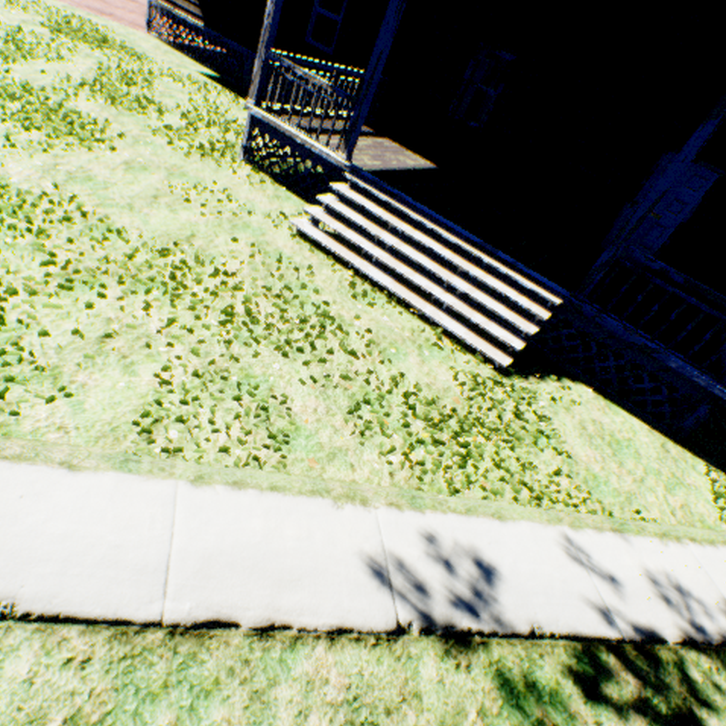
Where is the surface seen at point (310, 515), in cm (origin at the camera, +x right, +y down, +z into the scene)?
(-46, 133, 408)

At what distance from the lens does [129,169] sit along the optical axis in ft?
27.7

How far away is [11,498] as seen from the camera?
316 cm

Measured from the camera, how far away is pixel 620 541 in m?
5.45

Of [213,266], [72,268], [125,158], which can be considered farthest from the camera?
[125,158]

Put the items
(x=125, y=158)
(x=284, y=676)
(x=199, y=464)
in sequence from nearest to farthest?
1. (x=284, y=676)
2. (x=199, y=464)
3. (x=125, y=158)

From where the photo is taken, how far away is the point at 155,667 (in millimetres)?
2709

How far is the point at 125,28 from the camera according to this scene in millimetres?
17272

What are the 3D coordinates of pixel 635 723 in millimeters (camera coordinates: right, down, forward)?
(2108, 2816, 3739)

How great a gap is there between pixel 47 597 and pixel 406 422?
389cm

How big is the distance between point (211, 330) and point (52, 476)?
8.86ft

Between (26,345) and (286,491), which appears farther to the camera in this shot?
(26,345)

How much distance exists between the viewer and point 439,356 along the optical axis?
740cm

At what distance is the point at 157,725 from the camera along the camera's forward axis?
2.49 metres

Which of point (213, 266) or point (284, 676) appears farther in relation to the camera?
point (213, 266)

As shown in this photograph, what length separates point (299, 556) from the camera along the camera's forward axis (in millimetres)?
3718

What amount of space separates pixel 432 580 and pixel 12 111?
1003cm

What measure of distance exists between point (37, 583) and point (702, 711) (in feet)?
17.4

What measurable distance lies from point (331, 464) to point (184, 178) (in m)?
6.82

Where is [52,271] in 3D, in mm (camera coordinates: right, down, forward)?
(-3627, -1058, 5468)

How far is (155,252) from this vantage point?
261 inches

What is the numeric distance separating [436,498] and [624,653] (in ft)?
6.67

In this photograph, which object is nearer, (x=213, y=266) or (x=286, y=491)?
(x=286, y=491)
